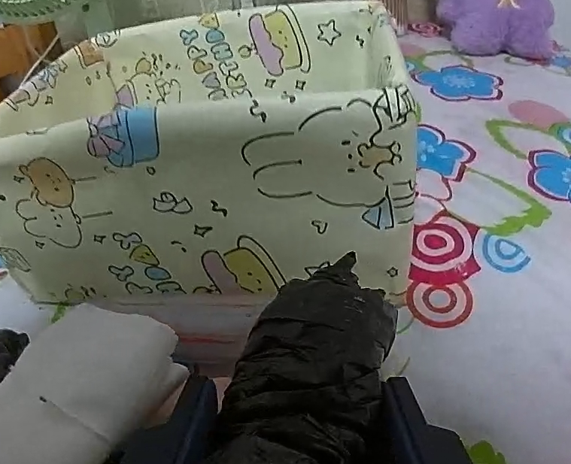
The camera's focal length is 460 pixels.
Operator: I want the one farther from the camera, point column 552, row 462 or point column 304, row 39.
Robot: Point column 304, row 39
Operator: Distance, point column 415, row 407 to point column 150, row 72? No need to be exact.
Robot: ~266 mm
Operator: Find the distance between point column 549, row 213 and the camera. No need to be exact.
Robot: ~231 mm
